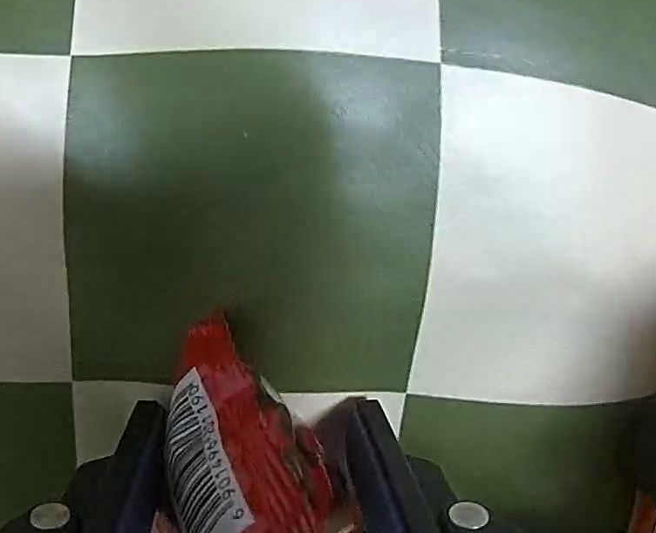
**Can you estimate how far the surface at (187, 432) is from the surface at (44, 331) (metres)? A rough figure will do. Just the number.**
0.04

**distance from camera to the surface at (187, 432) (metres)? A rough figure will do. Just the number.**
0.09

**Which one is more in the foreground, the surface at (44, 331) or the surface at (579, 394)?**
surface at (44, 331)

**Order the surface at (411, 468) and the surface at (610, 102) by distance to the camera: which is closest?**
surface at (411, 468)

